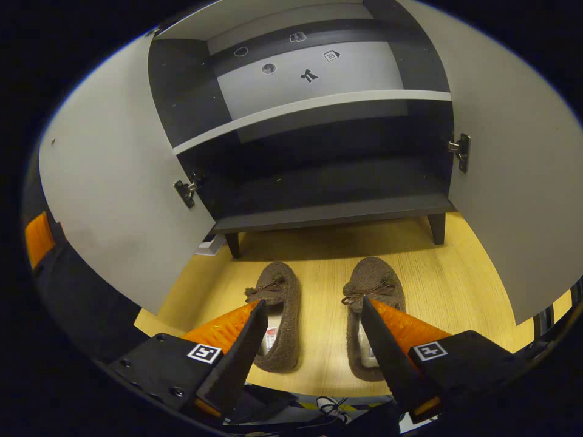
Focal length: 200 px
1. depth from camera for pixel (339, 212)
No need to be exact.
Estimated at 12 inches.
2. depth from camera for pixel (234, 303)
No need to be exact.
Estimated at 13 inches.
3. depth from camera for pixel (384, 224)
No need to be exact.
Estimated at 16 inches.
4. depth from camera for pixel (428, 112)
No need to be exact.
Estimated at 10 inches.
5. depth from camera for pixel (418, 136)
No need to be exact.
Estimated at 14 inches.
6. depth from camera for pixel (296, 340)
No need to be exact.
Estimated at 9 inches.
